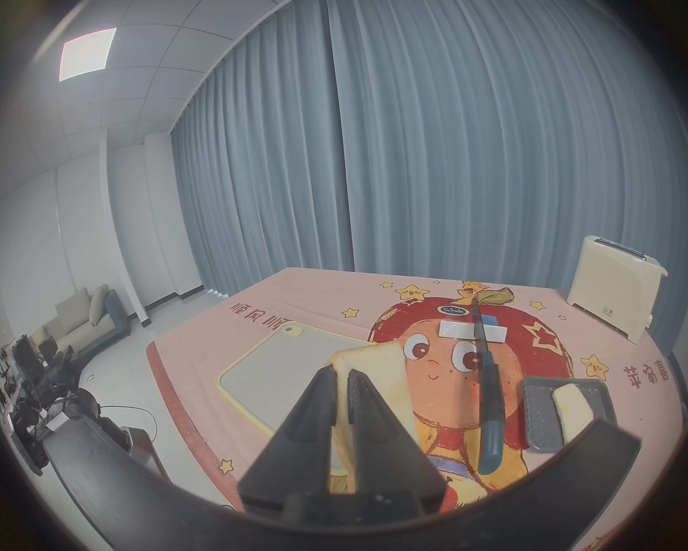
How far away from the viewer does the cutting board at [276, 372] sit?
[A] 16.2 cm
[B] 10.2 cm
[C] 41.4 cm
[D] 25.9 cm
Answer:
[D] 25.9 cm
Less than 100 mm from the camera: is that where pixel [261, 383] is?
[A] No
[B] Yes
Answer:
[A] No
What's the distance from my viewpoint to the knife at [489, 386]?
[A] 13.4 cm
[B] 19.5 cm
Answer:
[A] 13.4 cm
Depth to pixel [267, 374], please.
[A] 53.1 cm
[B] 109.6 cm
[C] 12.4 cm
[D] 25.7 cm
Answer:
[D] 25.7 cm
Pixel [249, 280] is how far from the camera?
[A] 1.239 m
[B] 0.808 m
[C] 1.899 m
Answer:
[C] 1.899 m
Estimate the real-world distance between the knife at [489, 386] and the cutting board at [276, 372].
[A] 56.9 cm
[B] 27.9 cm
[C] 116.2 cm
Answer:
[B] 27.9 cm
